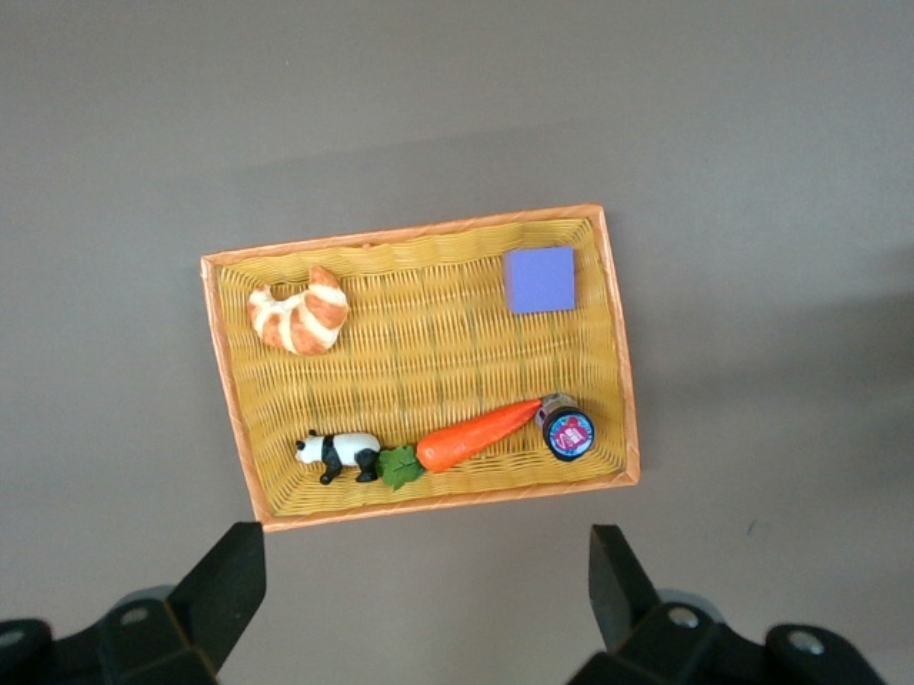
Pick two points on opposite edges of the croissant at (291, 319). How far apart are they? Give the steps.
Physical size ≈ 9.6 cm
Edges: (257, 333), (346, 298)
Apparent size = √((346 − 257)² + (333 − 298)²) = 96 px
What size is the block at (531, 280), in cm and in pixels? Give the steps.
Physical size ≈ 6.6 cm
Edges: (504, 283), (573, 277)
Apparent size = √((573 − 504)² + (283 − 277)²) = 69 px
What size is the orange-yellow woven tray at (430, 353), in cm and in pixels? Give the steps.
Physical size ≈ 39.5 cm
Edges: (226, 394), (625, 341)
Apparent size = √((625 − 226)² + (394 − 341)²) = 403 px
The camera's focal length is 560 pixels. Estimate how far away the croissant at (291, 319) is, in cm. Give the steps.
Depth = focal length × physical size / apparent size = 560 × 9.6 / 96 = 56.0 cm
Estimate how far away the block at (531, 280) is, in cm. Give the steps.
Depth = focal length × physical size / apparent size = 560 × 6.6 / 69 = 53.6 cm
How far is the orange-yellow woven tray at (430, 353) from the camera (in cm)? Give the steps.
Depth = focal length × physical size / apparent size = 560 × 39.5 / 403 = 54.9 cm
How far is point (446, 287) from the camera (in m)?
0.595
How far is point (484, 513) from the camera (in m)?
0.626
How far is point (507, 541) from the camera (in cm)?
63.0
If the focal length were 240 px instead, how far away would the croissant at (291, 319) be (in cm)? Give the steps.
Depth = focal length × physical size / apparent size = 240 × 9.6 / 96 = 24.0 cm
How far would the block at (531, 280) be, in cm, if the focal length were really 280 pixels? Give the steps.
Depth = focal length × physical size / apparent size = 280 × 6.6 / 69 = 26.8 cm
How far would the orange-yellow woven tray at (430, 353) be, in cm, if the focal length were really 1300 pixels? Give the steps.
Depth = focal length × physical size / apparent size = 1300 × 39.5 / 403 = 127.4 cm
